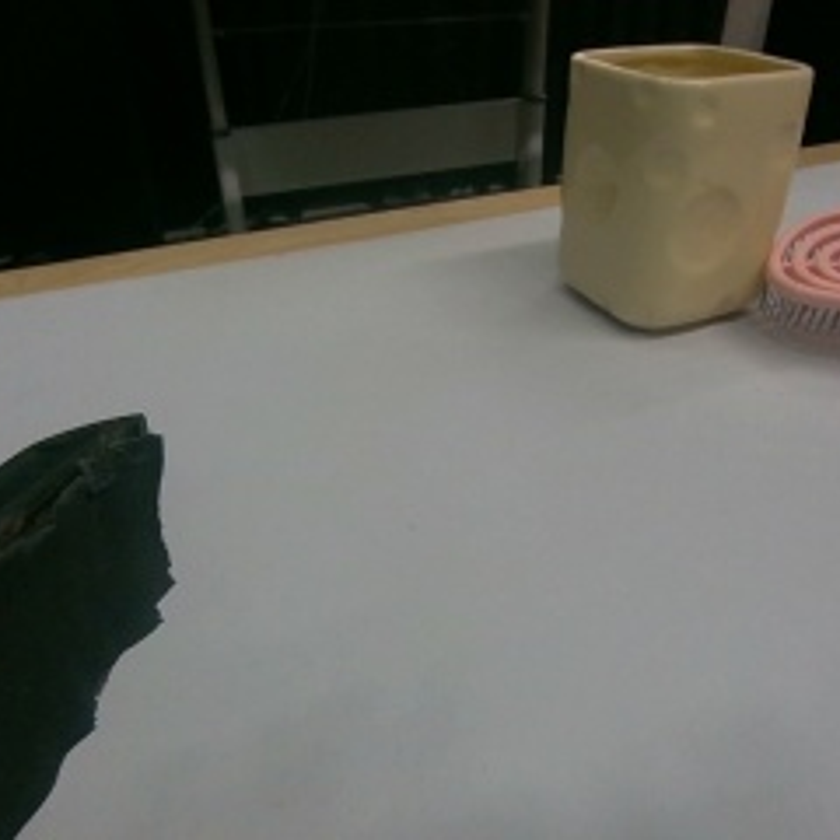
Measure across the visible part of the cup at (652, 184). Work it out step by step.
Actual size ~ 9.6 cm
Edge pixels: (565, 177), (785, 196)
Size in pixels = sqrt((785 - 565)**2 + (196 - 177)**2) = 221 px
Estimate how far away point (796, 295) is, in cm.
32.5
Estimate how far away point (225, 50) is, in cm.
162.7
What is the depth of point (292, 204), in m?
1.77
